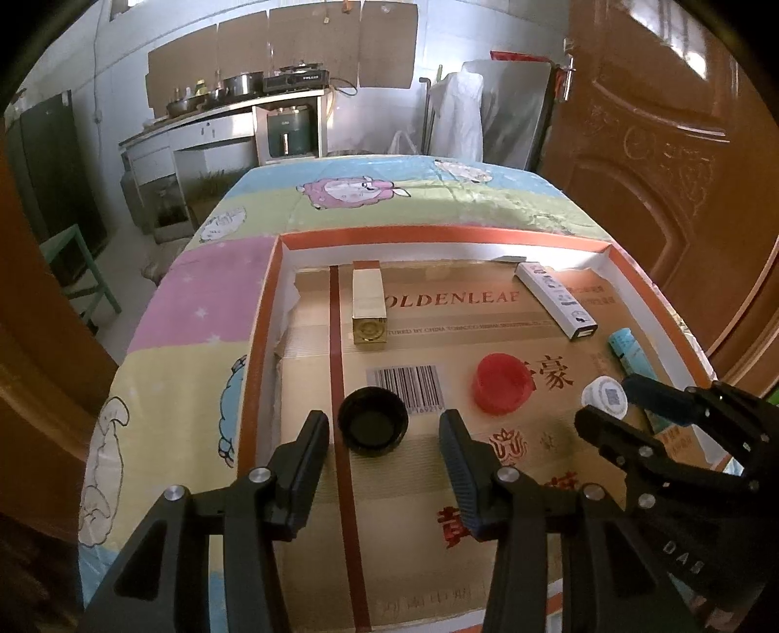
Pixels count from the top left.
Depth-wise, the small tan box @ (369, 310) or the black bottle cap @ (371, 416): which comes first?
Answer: The black bottle cap
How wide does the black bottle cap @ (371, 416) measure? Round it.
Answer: About 3 cm
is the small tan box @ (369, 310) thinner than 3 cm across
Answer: Yep
